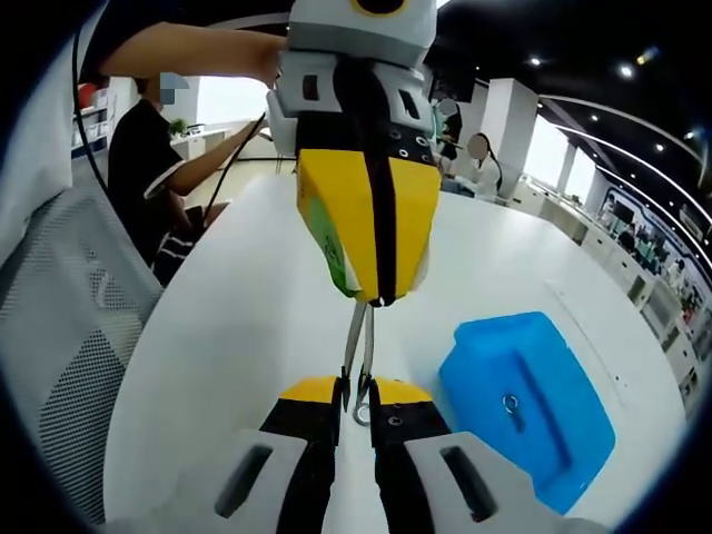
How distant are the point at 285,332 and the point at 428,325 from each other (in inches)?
5.37

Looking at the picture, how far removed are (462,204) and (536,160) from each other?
4994 millimetres

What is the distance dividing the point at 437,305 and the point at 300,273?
156 mm

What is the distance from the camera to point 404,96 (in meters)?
0.090

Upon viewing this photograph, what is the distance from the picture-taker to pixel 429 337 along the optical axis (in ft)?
0.690

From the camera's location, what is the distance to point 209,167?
0.507 metres

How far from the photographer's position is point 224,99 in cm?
291.7

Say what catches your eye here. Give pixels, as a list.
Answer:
- small ring (361, 413)

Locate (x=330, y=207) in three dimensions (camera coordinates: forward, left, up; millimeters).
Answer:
(66, 8, 19)

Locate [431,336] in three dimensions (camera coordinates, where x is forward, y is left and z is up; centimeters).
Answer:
(21.1, -7.0, -6.1)

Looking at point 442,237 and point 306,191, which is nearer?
point 306,191

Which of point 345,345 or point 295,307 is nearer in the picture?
point 345,345

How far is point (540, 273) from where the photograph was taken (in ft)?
1.182

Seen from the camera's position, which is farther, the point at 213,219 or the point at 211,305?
the point at 213,219

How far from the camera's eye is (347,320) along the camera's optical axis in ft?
0.703

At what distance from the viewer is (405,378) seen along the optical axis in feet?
0.564

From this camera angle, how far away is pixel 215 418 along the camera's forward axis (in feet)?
0.384

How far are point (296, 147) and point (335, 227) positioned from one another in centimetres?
3.3
